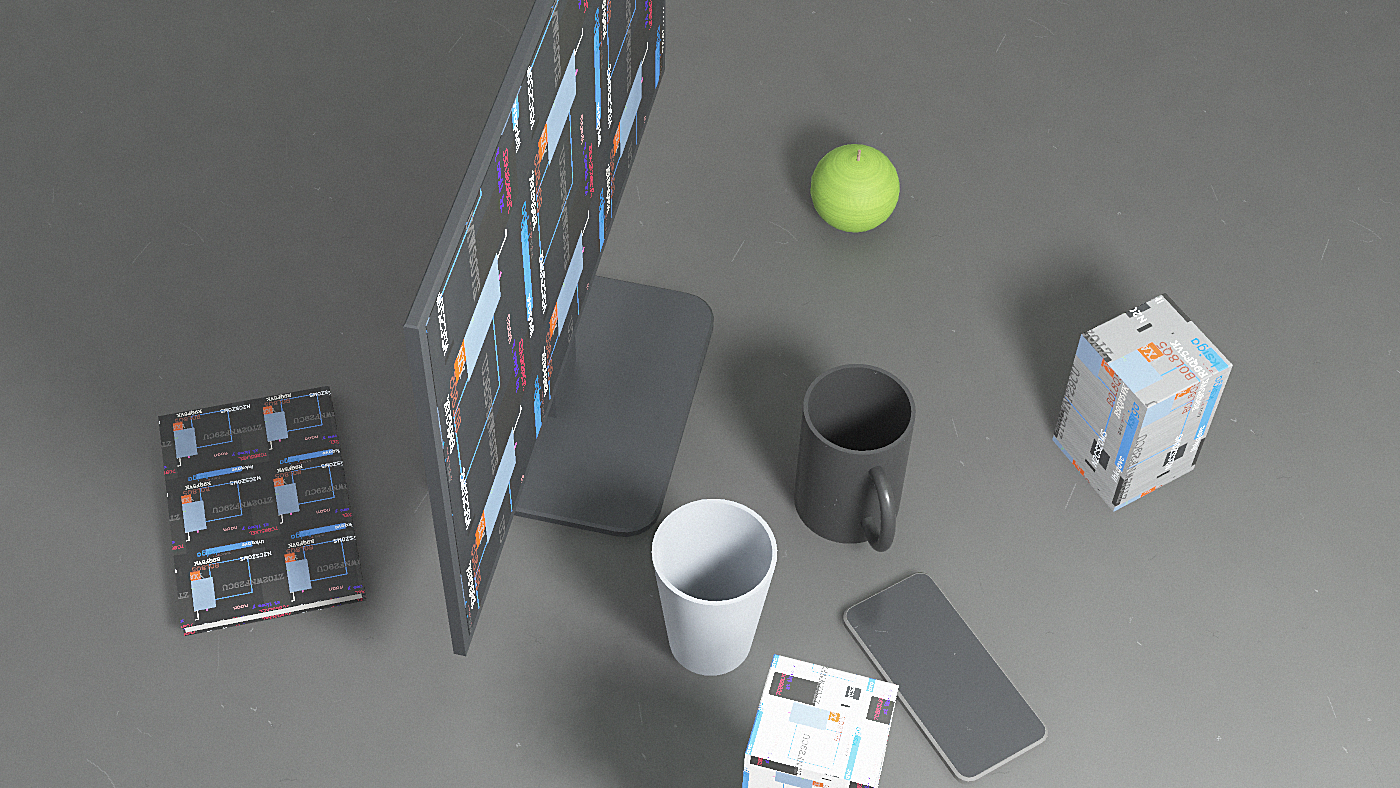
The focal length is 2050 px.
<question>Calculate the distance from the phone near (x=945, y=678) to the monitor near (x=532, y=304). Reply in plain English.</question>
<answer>~0.37 meters</answer>
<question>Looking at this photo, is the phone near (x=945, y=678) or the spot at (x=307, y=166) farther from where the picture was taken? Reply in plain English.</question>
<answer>The spot at (x=307, y=166) sits farther back.</answer>
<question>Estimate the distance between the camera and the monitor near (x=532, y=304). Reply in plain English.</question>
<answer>That's 1.27 meters.</answer>
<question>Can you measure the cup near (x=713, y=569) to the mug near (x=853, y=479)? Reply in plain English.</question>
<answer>Close to 0.11 meters.</answer>
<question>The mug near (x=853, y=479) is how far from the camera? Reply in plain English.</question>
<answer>Estimated at 1.36 meters.</answer>
